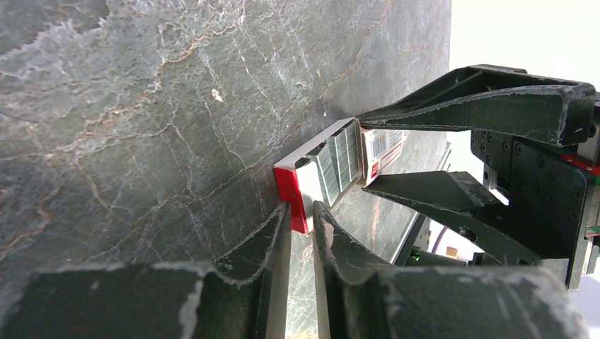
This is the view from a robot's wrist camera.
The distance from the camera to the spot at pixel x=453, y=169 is 61 cm.
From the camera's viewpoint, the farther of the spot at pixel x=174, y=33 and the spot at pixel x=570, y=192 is the spot at pixel x=570, y=192.
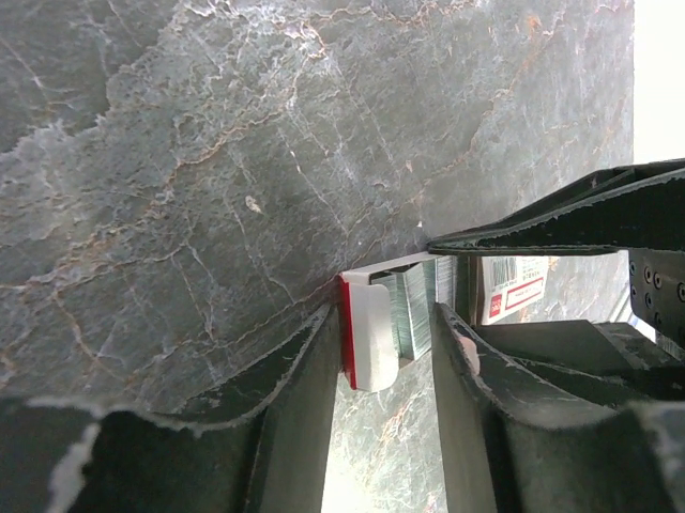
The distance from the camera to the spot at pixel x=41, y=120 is 9 cm.
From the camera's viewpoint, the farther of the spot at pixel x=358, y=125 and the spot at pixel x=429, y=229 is the spot at pixel x=429, y=229.
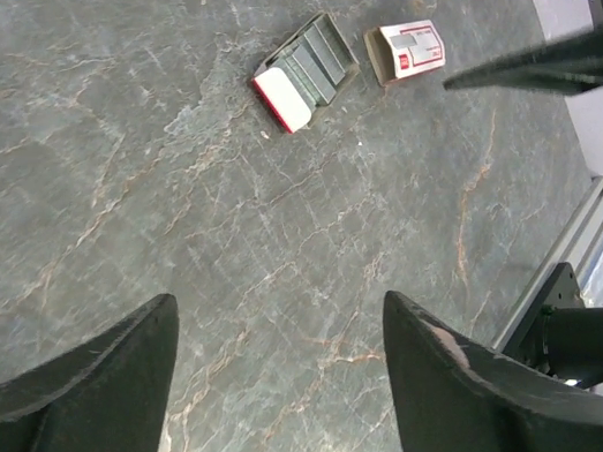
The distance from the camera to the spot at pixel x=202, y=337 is 23 cm.
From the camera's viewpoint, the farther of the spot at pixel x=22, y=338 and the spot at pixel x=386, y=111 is the spot at pixel x=386, y=111.
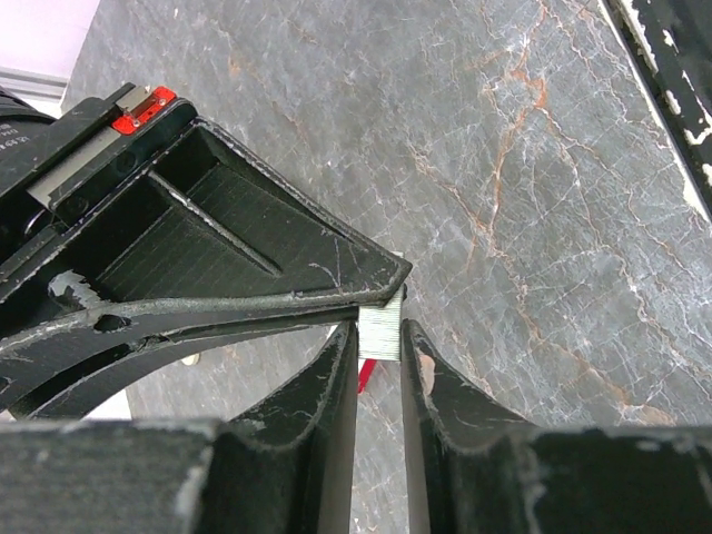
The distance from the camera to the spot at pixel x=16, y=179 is 13 cm.
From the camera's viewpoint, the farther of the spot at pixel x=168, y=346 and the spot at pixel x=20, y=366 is the spot at pixel x=168, y=346.
